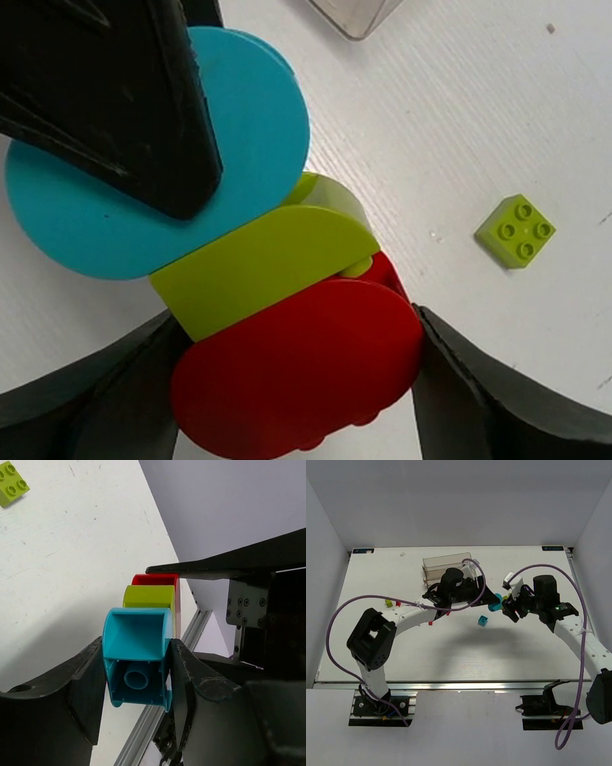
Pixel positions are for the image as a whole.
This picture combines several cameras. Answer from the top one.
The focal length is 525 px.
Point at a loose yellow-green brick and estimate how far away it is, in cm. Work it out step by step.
Location: (516, 228)
Edges: (493, 256), (536, 209)
Apparent size = √((536 - 493)² + (256 - 209)²) = 64 px
Actual size ≈ 3.7 cm
Depth = focal length · actual size / apparent size = 525 · 3.7 / 64 = 30.4 cm
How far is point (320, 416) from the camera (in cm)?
12.8
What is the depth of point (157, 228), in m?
0.109
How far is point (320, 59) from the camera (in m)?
0.311
